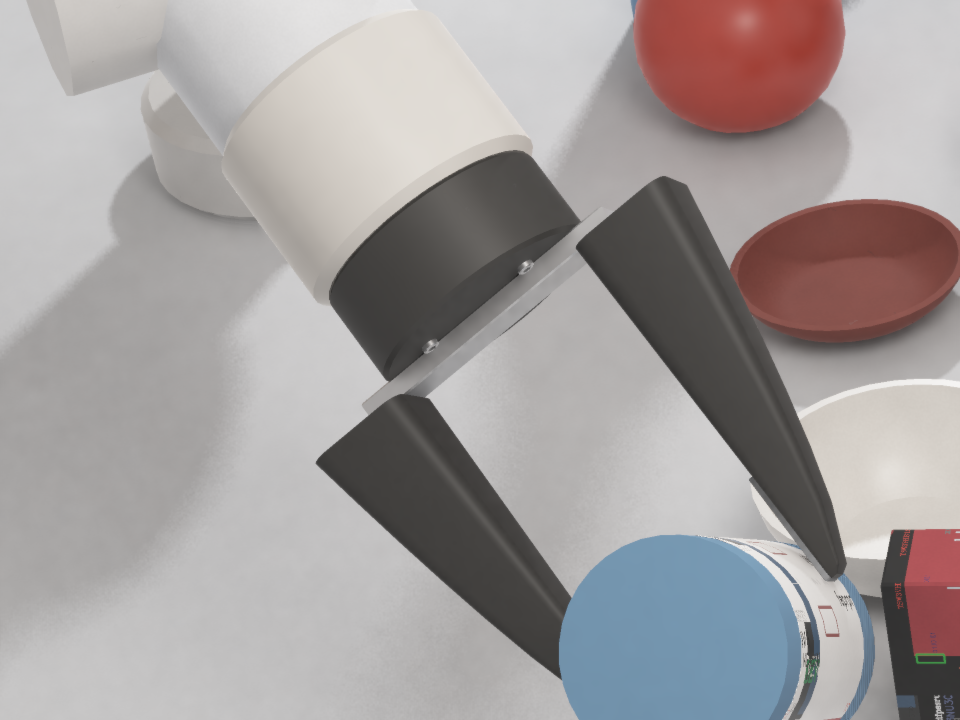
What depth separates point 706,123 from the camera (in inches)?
55.00

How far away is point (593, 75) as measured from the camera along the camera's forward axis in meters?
1.472

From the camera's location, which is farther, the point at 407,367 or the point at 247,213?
the point at 247,213

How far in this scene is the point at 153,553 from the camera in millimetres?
1256

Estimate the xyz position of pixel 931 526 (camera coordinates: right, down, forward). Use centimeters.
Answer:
(14.2, 5.2, 118.8)

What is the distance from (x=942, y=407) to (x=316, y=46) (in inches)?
11.19

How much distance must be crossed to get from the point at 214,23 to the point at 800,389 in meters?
0.320

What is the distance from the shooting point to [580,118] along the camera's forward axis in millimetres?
1446

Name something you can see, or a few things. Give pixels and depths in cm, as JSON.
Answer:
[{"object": "bowl", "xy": [848, 269], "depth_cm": 131.9}]

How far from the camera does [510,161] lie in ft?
3.337

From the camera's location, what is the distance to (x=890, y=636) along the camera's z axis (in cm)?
107.3

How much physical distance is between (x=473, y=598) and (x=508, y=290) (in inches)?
3.29

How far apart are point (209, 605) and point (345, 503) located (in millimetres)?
64

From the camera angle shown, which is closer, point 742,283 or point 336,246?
point 336,246

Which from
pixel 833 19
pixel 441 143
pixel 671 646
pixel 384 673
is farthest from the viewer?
pixel 833 19

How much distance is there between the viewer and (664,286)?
1.000m

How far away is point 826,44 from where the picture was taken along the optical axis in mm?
1383

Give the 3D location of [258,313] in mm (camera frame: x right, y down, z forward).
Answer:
(-80, -17, 1370)
